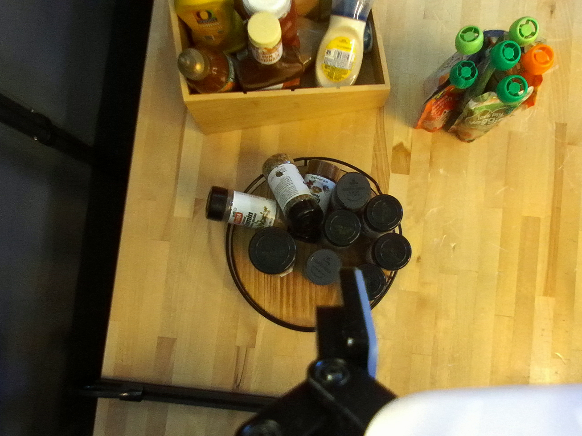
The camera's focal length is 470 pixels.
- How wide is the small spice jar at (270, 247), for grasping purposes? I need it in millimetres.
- ~54 mm
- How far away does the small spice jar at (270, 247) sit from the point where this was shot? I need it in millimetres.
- ~531 mm
